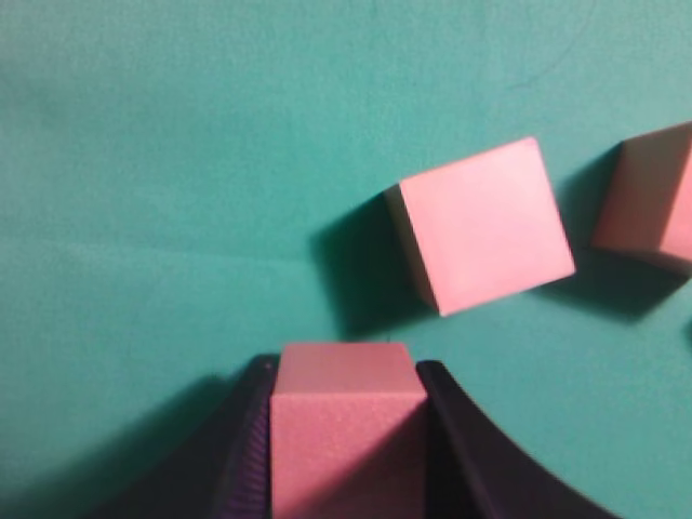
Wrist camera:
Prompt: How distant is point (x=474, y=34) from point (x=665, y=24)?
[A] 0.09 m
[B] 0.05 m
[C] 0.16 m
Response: B

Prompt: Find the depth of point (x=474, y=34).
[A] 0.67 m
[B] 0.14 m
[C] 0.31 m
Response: B

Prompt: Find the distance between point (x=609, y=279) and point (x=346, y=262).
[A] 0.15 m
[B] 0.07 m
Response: B

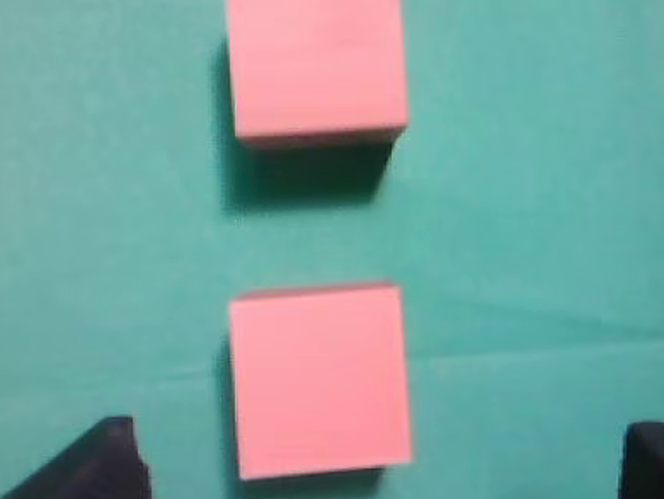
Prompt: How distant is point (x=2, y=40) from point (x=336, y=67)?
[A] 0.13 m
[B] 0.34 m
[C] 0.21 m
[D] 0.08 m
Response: D

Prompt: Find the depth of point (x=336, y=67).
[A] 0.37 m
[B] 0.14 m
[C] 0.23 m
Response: B

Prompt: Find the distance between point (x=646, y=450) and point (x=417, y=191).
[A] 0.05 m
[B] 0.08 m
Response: B

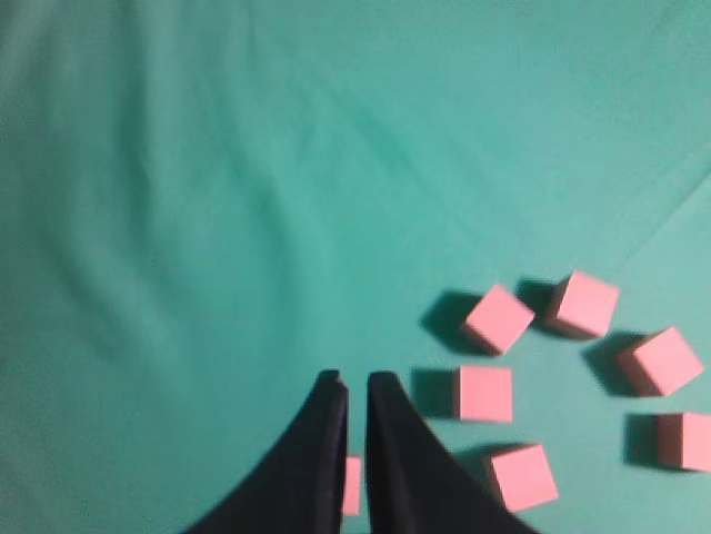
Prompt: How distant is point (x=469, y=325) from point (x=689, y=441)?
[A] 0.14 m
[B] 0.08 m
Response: A

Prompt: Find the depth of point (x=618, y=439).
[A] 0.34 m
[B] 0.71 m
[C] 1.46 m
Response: A

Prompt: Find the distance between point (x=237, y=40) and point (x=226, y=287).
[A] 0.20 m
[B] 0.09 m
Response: A

